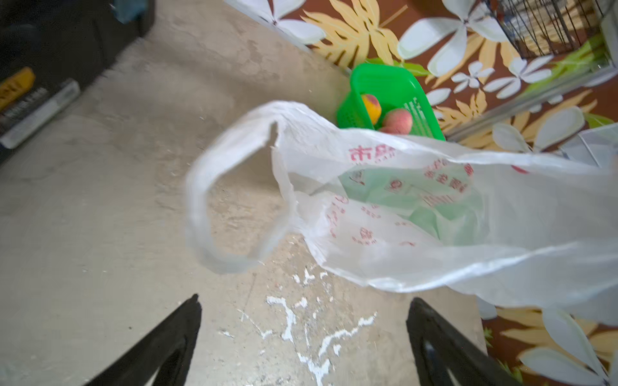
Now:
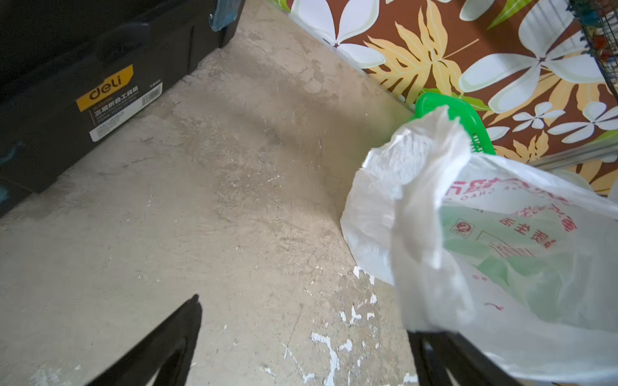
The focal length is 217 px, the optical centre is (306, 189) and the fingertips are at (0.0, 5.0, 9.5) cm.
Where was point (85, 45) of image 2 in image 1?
out of view
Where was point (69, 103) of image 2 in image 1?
out of view
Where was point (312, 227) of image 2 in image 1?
[259, 205]
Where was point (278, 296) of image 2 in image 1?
[230, 269]
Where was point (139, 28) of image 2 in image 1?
[21, 31]
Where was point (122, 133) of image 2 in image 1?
[42, 137]
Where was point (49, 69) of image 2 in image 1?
out of view
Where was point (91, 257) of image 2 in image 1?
[28, 259]
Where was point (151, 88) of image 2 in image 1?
[62, 88]
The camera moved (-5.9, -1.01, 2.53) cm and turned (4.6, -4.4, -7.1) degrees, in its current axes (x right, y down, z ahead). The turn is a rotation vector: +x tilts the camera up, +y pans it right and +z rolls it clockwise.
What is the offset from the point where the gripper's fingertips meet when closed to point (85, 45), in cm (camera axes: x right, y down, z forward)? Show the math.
Same point in image 1: out of view, so can't triangulate
Depth: about 13.4 cm
Right of the camera: about -13.7 cm
Down from the camera: about -8.4 cm
From the fingertips = (right, down, depth) - fingertips = (-13.7, -8.4, 13.4) - (0.0, 5.0, 9.5) = (-13.7, -13.4, 3.9) cm
Between the fingers? no
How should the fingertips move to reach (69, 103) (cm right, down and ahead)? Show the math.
Same point in image 1: out of view, so can't triangulate
Depth: about 14.5 cm
Right of the camera: about -15.9 cm
Down from the camera: about -5.4 cm
From the fingertips = (right, down, depth) - fingertips = (-15.9, -5.4, 14.5) - (0.0, 5.0, 9.5) = (-15.9, -10.4, 5.0) cm
Between the fingers? no
